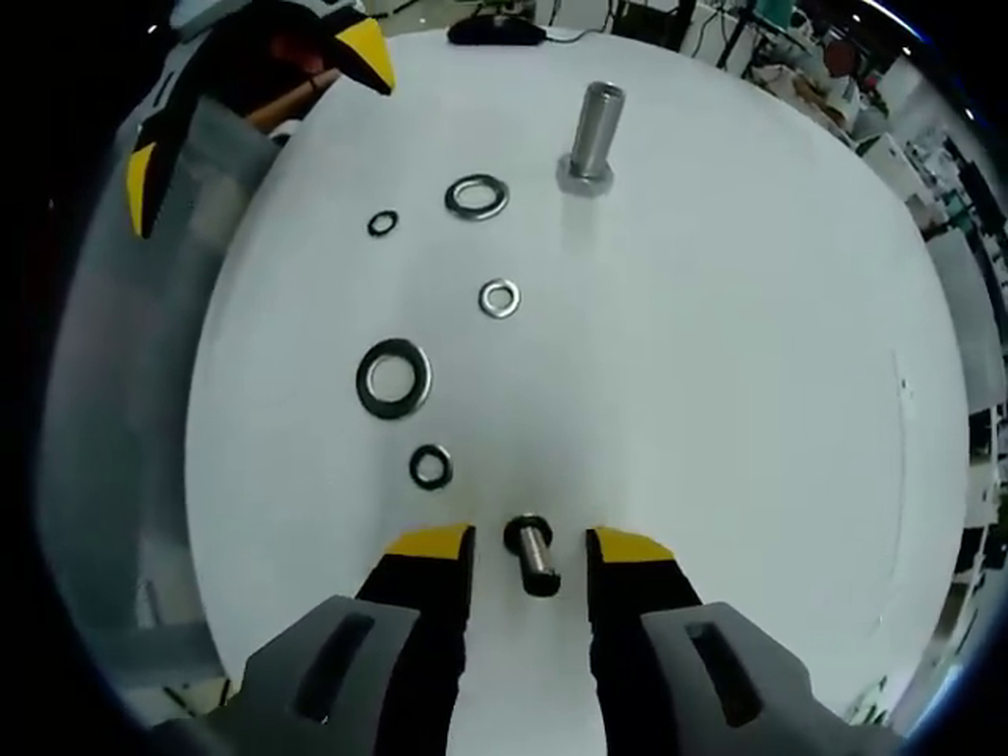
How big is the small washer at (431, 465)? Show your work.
Real size ≈ 1.9 cm
Endpoints: (431, 444), (431, 489)
Apparent size = 489 - 444 = 45 px
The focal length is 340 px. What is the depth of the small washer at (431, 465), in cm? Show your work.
Depth = focal length * real size / apparent size = 340 * 1.9 / 45 = 14.4 cm
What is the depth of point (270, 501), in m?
0.128
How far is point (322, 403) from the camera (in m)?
0.139
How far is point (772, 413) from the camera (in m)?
0.143
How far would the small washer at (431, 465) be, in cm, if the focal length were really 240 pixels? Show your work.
Depth = focal length * real size / apparent size = 240 * 1.9 / 45 = 10.1 cm
